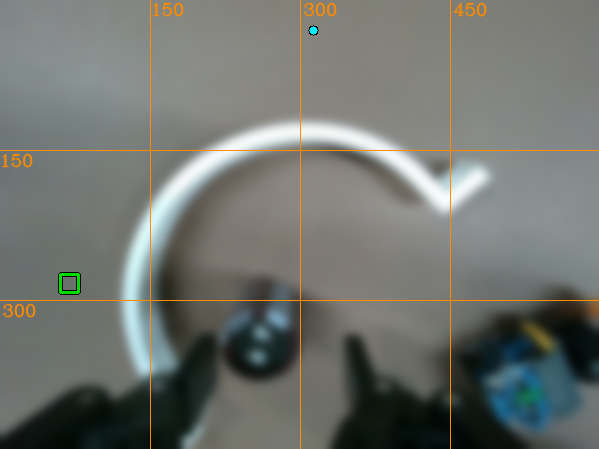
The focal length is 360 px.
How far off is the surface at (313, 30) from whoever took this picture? 16.4 cm
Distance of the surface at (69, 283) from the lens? 17.6 cm
